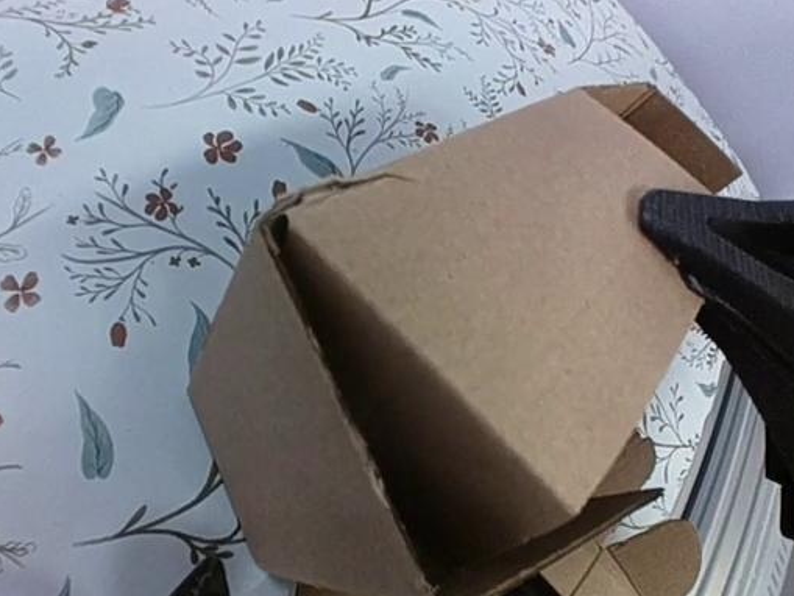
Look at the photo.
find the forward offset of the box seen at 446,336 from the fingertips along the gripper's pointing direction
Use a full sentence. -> For the fingertips to be even with the box seen at 446,336, the arm must advance 7 mm.
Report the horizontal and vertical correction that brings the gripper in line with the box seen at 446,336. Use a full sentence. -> The sideways and vertical offset from the gripper's axis to the box seen at 446,336 is 12 mm to the right and 51 mm up.
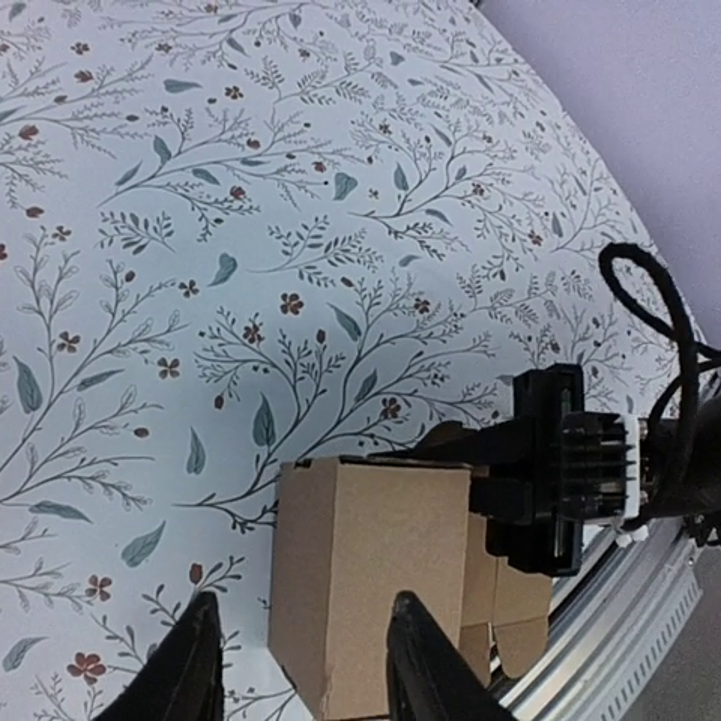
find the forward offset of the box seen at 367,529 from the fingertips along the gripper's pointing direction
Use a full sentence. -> For the fingertips to be even with the box seen at 367,529, the arm must advance 80 mm.
